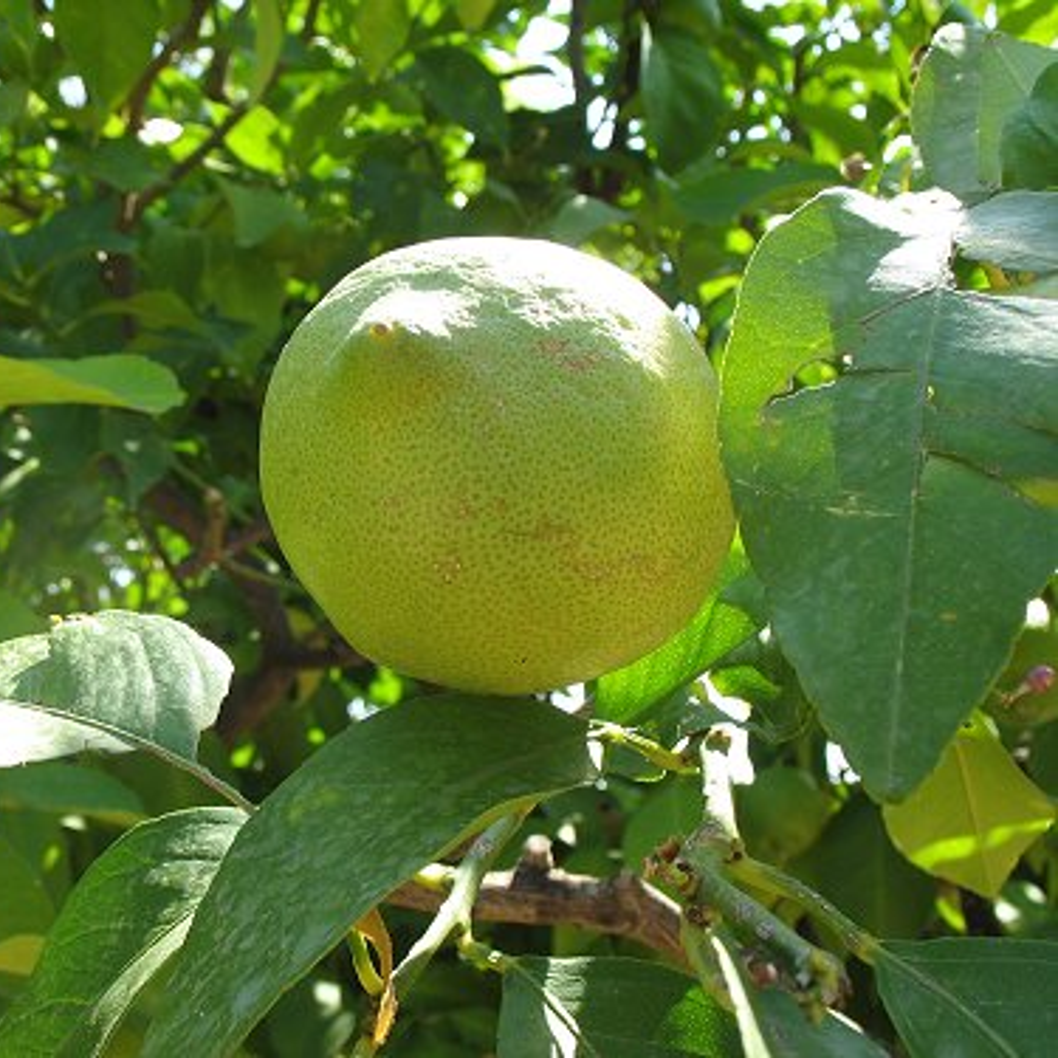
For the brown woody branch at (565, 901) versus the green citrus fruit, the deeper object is the brown woody branch.
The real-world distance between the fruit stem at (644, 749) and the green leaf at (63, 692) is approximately 0.100 m.
